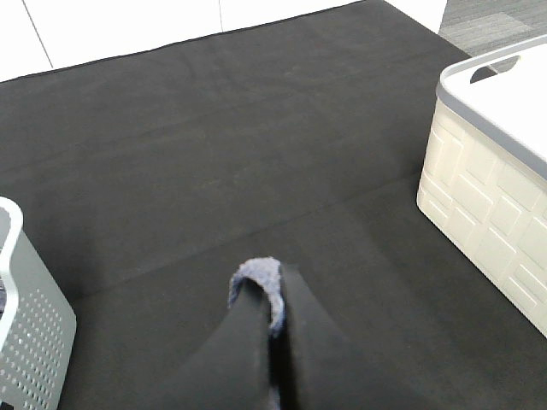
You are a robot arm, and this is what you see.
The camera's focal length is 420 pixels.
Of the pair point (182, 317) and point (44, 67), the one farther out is point (44, 67).
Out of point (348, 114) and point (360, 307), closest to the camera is point (360, 307).
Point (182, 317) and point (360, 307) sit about 22.0 cm from each other.
